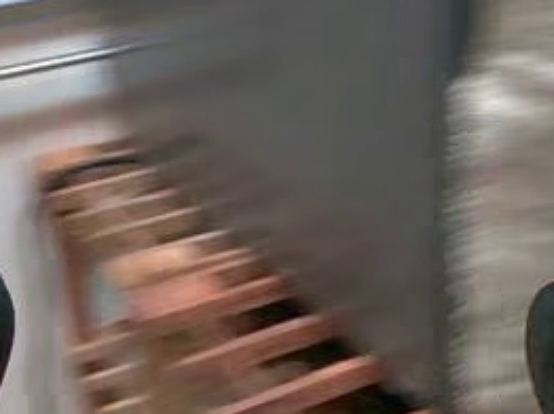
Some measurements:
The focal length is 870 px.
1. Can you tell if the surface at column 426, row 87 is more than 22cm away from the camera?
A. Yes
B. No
A. Yes
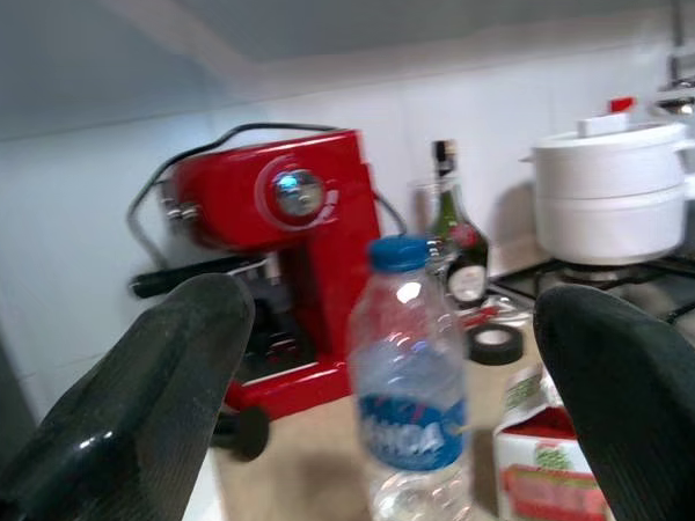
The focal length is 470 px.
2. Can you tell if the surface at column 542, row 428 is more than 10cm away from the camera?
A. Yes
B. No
A. Yes
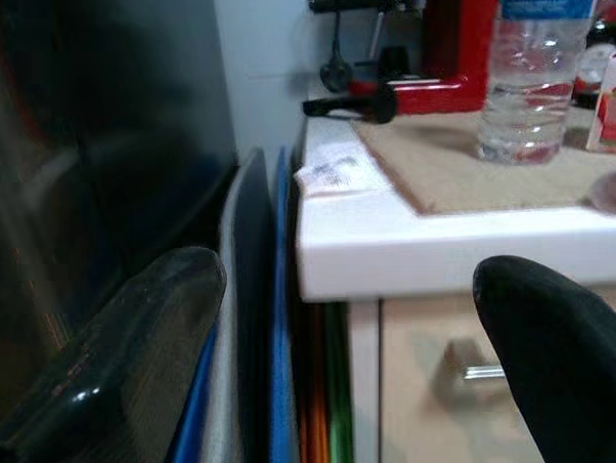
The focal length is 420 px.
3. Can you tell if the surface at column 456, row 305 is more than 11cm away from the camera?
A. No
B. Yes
B. Yes
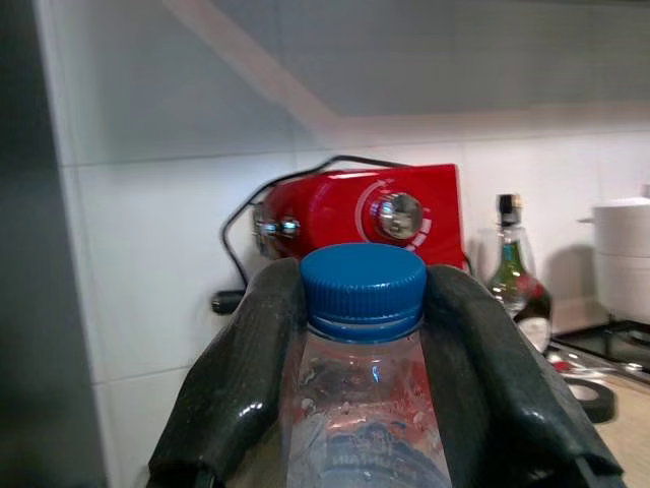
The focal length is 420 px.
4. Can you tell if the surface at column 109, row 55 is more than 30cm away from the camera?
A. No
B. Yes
B. Yes
